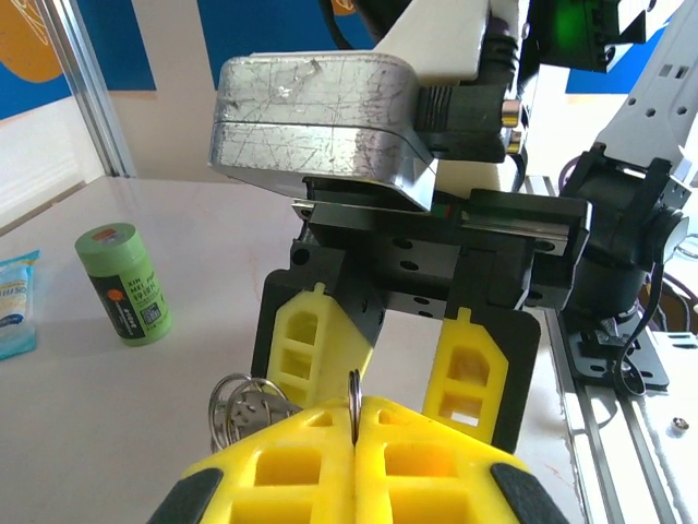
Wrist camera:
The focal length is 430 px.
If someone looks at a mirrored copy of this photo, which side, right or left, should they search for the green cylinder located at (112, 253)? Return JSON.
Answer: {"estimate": "right"}
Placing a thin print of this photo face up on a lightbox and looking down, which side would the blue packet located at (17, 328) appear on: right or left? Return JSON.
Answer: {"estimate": "left"}
